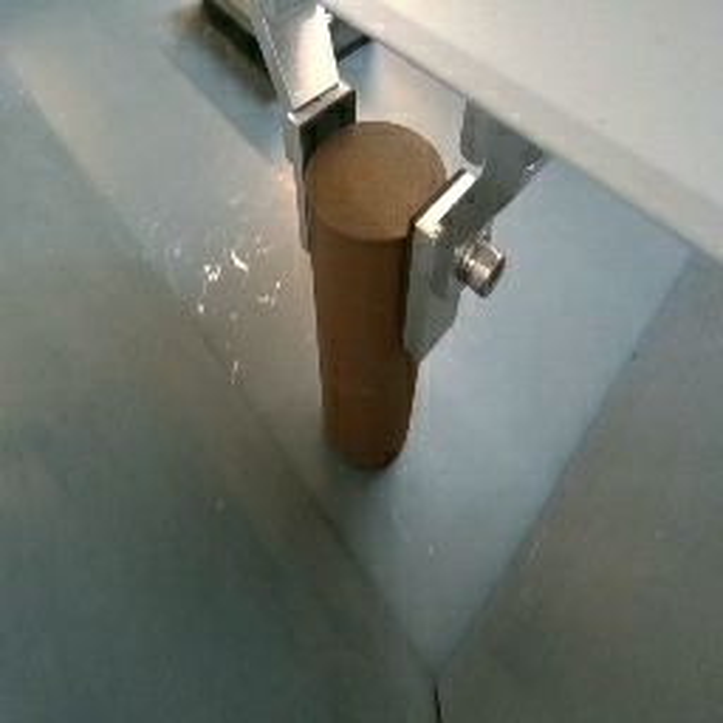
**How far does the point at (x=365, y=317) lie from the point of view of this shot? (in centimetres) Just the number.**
13.3

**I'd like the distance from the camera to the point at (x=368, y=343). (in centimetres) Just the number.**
14.0

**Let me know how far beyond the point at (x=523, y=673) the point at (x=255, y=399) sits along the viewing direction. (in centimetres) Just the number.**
6.8

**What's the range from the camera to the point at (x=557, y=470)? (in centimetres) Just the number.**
20.1

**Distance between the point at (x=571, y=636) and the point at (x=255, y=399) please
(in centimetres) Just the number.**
14.5

